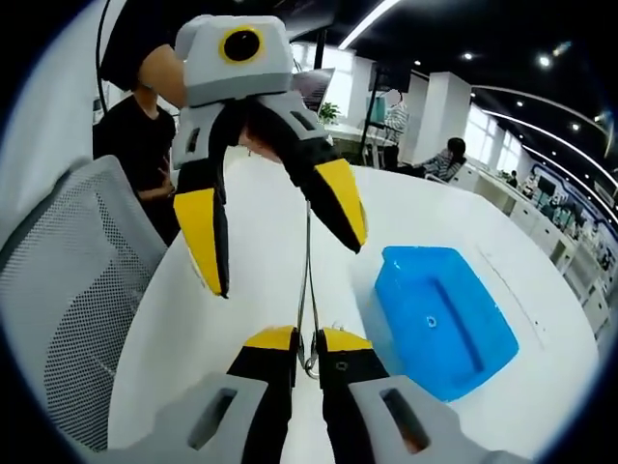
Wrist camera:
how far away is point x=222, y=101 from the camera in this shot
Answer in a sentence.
The distance between the lens and point x=222, y=101 is 111 mm.

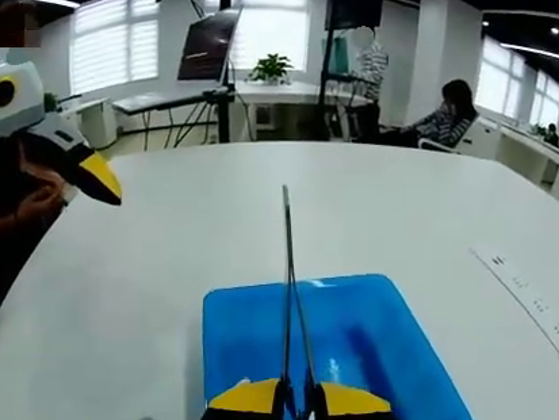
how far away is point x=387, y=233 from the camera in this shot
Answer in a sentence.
The distance between the lens and point x=387, y=233 is 324 mm.

